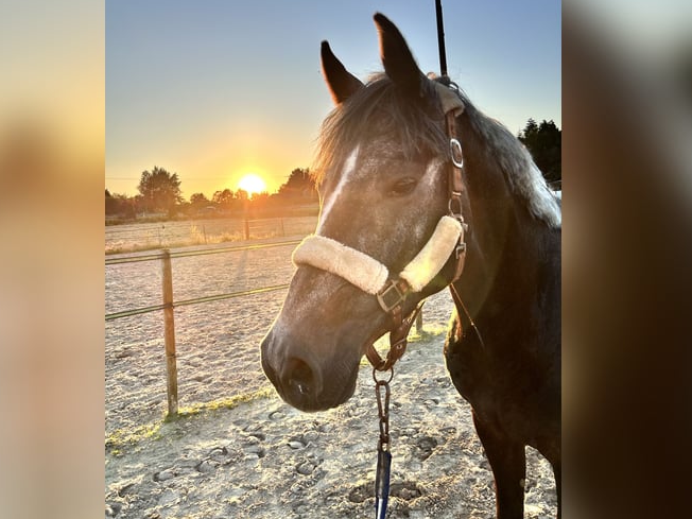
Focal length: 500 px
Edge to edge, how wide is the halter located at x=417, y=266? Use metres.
about 0.261 metres
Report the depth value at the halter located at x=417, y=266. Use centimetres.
about 86.7 centimetres
